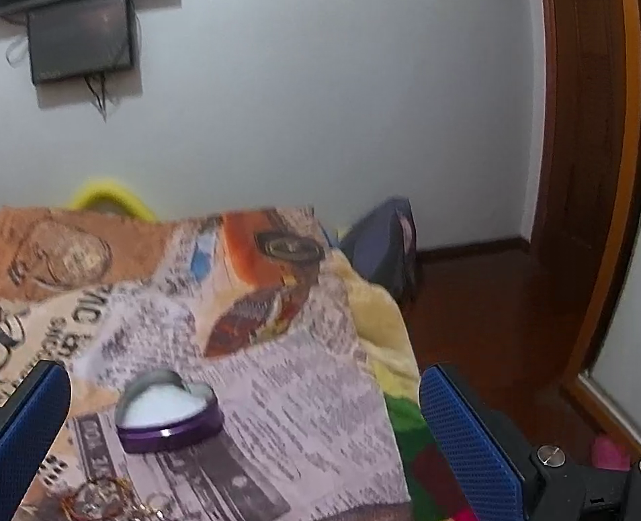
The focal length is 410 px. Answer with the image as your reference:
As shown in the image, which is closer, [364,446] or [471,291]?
[364,446]

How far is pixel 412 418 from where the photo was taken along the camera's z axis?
0.389 meters

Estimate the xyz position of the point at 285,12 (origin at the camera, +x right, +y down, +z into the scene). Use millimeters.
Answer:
(-95, -934, 1365)

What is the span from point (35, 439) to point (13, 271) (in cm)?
74.5

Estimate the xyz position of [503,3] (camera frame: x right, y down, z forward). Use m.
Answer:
(0.960, -1.213, 1.598)

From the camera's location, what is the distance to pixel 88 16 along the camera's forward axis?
108.9cm

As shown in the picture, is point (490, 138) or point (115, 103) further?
point (490, 138)

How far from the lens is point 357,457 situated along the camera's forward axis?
33.6cm

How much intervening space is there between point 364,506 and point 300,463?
7.4 cm

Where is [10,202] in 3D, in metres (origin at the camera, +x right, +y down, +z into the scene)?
(-1.223, -0.233, 1.307)

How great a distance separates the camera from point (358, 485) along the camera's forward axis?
0.982 feet

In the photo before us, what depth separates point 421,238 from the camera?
1.960m

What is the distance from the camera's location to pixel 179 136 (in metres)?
1.440

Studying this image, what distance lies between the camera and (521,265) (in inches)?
80.68

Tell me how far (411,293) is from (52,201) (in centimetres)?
148.0

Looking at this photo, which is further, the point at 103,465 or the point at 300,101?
the point at 300,101

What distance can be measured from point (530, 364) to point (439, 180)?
92.2 centimetres

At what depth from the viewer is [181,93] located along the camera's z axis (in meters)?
1.376

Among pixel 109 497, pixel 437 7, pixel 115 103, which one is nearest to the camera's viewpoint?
pixel 109 497

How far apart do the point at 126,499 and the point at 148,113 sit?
1.410m

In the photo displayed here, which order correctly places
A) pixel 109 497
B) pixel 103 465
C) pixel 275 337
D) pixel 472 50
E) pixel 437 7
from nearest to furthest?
pixel 109 497 → pixel 103 465 → pixel 275 337 → pixel 437 7 → pixel 472 50

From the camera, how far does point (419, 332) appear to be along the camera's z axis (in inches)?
60.68

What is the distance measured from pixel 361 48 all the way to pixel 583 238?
4.357 ft
